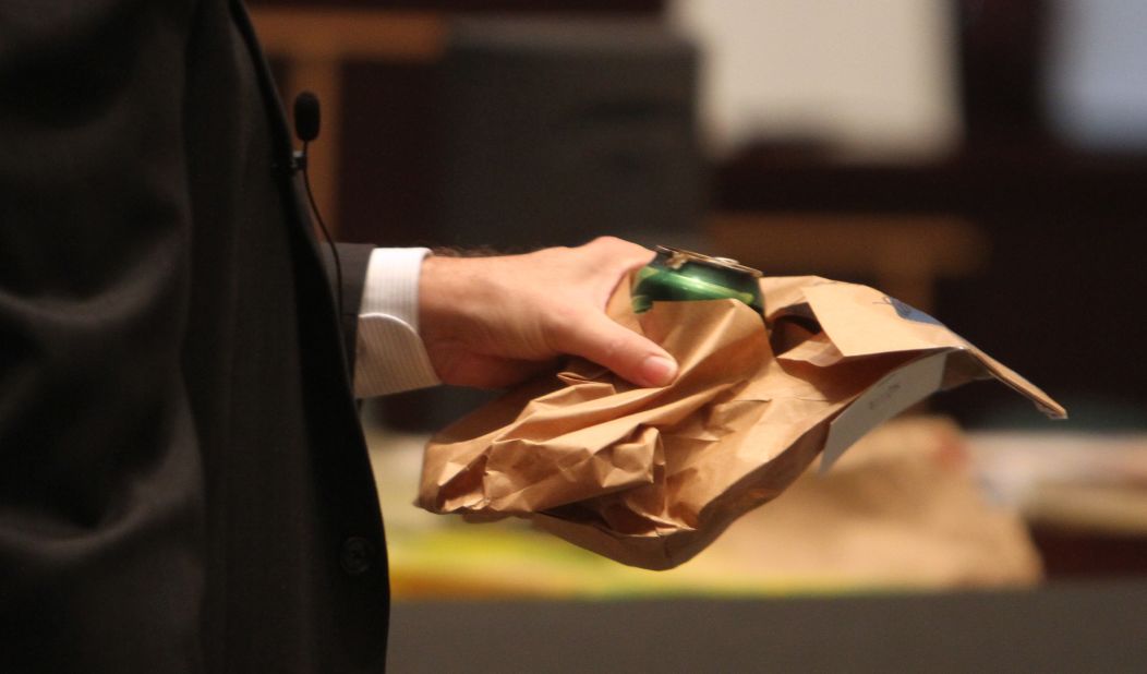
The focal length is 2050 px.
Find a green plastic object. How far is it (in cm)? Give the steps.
Location: (693, 280)
Edge pixels: (637, 278), (759, 286)
Size in pixels = √((759 - 637)² + (286 - 278)²) = 122 px
True size ≈ 7.0 cm
Distance from the camera = focal length × true size / size in pixels = 2050 × 7.0 / 122 = 117.6 cm
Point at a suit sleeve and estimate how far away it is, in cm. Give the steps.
Location: (349, 289)
Edge pixels: (348, 243), (351, 374)
Size in pixels = √((351 - 348)² + (374 - 243)²) = 131 px
True size ≈ 7.9 cm
Distance from the camera = focal length × true size / size in pixels = 2050 × 7.9 / 131 = 123.6 cm
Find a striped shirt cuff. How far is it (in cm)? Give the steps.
Location: (391, 326)
Edge pixels: (389, 393), (395, 248)
Size in pixels = √((395 - 389)² + (393 - 248)²) = 145 px
True size ≈ 8.7 cm
Distance from the camera = focal length × true size / size in pixels = 2050 × 8.7 / 145 = 123.0 cm
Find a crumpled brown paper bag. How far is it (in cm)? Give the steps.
Location: (698, 419)
Edge pixels: (422, 506), (964, 341)
Size in pixels = √((964 - 422)² + (506 - 341)²) = 567 px
True size ≈ 31.3 cm
Distance from the camera = focal length × true size / size in pixels = 2050 × 31.3 / 567 = 113.2 cm
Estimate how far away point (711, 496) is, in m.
1.102
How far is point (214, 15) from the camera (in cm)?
104.5
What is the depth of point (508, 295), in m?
1.186
